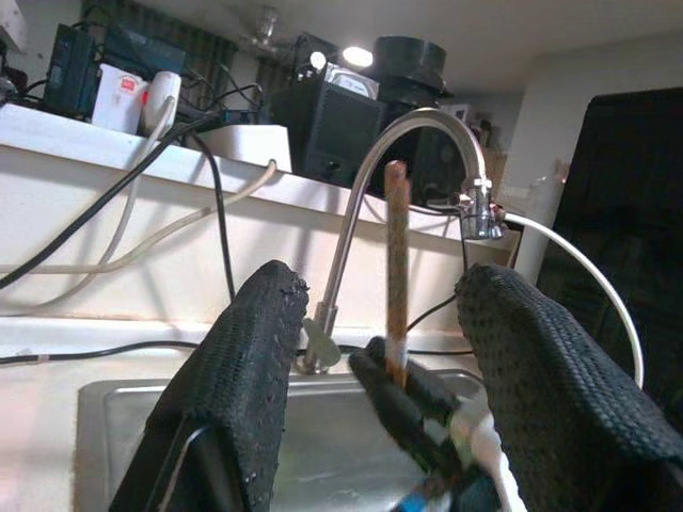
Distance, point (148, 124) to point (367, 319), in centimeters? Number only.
40.9

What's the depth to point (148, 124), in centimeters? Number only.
44.7

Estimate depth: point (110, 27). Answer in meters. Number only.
0.446

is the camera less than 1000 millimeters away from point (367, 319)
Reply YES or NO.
YES

